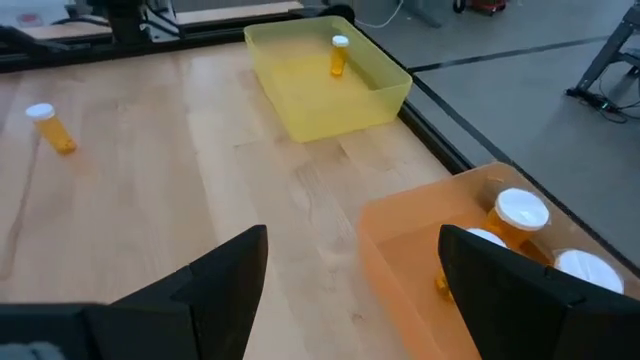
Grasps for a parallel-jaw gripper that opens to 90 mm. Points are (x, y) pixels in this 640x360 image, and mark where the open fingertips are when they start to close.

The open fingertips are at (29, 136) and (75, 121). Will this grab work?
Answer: Yes

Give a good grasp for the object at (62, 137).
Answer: [[32, 137], [75, 125]]

